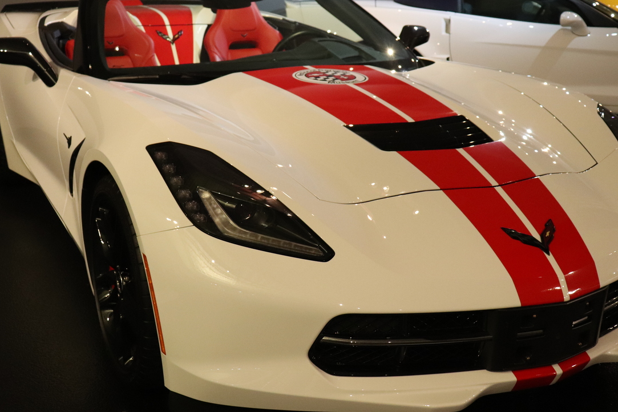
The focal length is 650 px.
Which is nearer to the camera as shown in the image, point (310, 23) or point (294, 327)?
point (294, 327)

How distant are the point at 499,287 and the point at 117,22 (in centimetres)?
162

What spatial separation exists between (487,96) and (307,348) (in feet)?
3.66

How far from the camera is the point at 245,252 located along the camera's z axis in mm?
1213

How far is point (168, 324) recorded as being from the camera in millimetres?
1267

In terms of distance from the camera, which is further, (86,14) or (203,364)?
(86,14)

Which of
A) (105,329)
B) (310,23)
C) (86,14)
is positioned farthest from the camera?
(310,23)

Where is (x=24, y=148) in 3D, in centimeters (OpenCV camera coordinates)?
(-114, -23, 260)

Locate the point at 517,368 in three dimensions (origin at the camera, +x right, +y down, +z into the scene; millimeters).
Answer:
(406, 316, 1260)

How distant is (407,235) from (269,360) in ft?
1.18

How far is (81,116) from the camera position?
184cm

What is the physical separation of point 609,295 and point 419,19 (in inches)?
134

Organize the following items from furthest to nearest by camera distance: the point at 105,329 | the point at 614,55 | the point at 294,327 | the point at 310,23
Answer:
the point at 614,55 > the point at 310,23 > the point at 105,329 > the point at 294,327

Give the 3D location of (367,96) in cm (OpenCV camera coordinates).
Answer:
(17, -32, 185)

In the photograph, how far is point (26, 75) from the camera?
8.03 ft

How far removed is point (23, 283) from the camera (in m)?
2.27

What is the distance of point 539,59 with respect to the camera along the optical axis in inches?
163

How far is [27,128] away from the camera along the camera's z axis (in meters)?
2.47

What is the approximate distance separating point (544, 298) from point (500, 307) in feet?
0.31

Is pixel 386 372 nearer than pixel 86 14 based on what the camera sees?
Yes

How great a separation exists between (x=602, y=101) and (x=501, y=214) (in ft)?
10.3

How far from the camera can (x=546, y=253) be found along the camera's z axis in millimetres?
1274

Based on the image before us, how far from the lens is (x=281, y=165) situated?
4.73 feet
